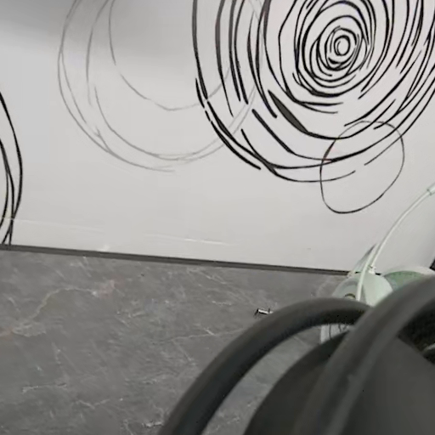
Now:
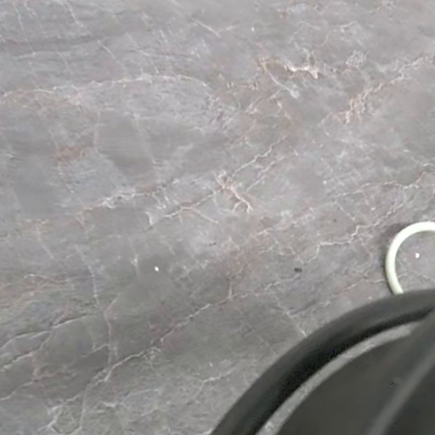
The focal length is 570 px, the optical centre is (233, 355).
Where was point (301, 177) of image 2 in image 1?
out of view
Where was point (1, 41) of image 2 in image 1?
out of view
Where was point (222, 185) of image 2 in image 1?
out of view
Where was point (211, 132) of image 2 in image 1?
out of view
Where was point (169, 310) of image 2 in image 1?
out of view
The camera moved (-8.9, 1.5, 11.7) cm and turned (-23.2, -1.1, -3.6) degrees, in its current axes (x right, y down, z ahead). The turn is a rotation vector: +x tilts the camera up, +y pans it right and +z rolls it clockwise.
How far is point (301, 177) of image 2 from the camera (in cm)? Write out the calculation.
In image 1: out of view, so can't triangulate
Depth ≈ 28.2 cm
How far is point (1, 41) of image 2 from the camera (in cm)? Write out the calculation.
In image 1: out of view, so can't triangulate
Depth ≈ 25.2 cm
